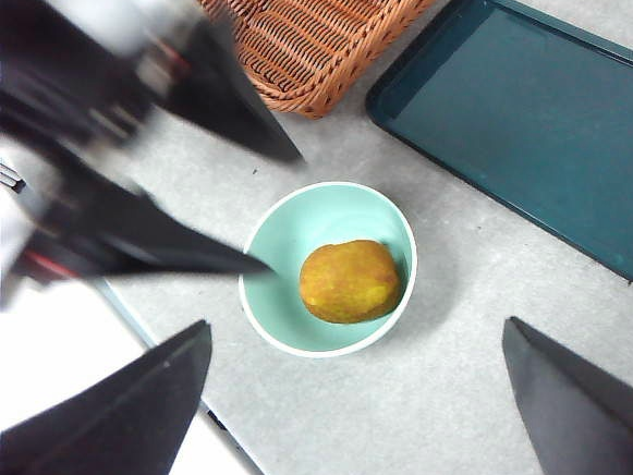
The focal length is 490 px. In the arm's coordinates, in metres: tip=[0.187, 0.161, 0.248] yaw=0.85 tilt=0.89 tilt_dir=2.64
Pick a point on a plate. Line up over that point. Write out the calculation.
Plate: at (545, 120)
Where the gripper would land: (446, 423)
Error right in the picture ≈ 0.094 m
Error up in the picture ≈ 0.216 m
Picture right, in the arm's axes = (cos(yaw), sin(yaw)) = (cos(0.85), sin(0.85)) = (0.660, 0.751)
Picture up, in the arm's axes = (-sin(yaw), cos(yaw)) = (-0.751, 0.660)
Move = error right · picture right + error up · picture up = 0.094 · (0.660, 0.751) + 0.216 · (-0.751, 0.660) = (-0.100, 0.213) m
Goal = tip + move = (0.187, 0.161) + (-0.100, 0.213) = (0.087, 0.374) m
Distance to move = √((-0.100)² + 0.213²) = 0.235 m
Lined up to begin with (within 0.02 m)? 0.235 ≥ 0.02, so no
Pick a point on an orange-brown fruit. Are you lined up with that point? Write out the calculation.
Orange-brown fruit: at (349, 279)
Where the gripper would land: (446, 423)
Error right in the picture ≈ -0.051 m
Error up in the picture ≈ 0.083 m
Picture right, in the arm's axes = (cos(yaw), sin(yaw)) = (cos(0.85), sin(0.85)) = (0.660, 0.751)
Picture up, in the arm's axes = (-sin(yaw), cos(yaw)) = (-0.751, 0.660)
Move = error right · picture right + error up · picture up = -0.051 · (0.660, 0.751) + 0.083 · (-0.751, 0.660) = (-0.096, 0.016) m
Goal = tip + move = (0.187, 0.161) + (-0.096, 0.016) = (0.091, 0.177) m
Distance to move = √((-0.096)² + 0.016²) = 0.097 m
Lined up (within 0.02 m)? 0.097 ≥ 0.02, so no
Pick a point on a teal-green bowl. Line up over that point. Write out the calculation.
Teal-green bowl: at (285, 230)
Where the gripper would land: (446, 423)
Error right in the picture ≈ -0.102 m
Error up in the picture ≈ 0.128 m
Picture right, in the arm's axes = (cos(yaw), sin(yaw)) = (cos(0.85), sin(0.85)) = (0.660, 0.751)
Picture up, in the arm's axes = (-sin(yaw), cos(yaw)) = (-0.751, 0.660)
Move = error right · picture right + error up · picture up = -0.102 · (0.660, 0.751) + 0.128 · (-0.751, 0.660) = (-0.163, 0.008) m
Goal = tip + move = (0.187, 0.161) + (-0.163, 0.008) = (0.024, 0.169) m
Distance to move = √((-0.163)² + 0.008²) = 0.163 m
Lined up to begin with (within 0.02 m)? 0.163 ≥ 0.02, so no
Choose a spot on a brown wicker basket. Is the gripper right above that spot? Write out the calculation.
Brown wicker basket: at (295, 33)
Where the gripper would land: (446, 423)
Error right in the picture ≈ -0.113 m
Error up in the picture ≈ 0.347 m
Picture right, in the arm's axes = (cos(yaw), sin(yaw)) = (cos(0.85), sin(0.85)) = (0.660, 0.751)
Picture up, in the arm's axes = (-sin(yaw), cos(yaw)) = (-0.751, 0.660)
Move = error right · picture right + error up · picture up = -0.113 · (0.660, 0.751) + 0.347 · (-0.751, 0.660) = (-0.335, 0.144) m
Goal = tip + move = (0.187, 0.161) + (-0.335, 0.144) = (-0.148, 0.305) m
Distance to move = √((-0.335)² + 0.144²) = 0.365 m
Lined up (within 0.02 m)? 0.365 ≥ 0.02, so no
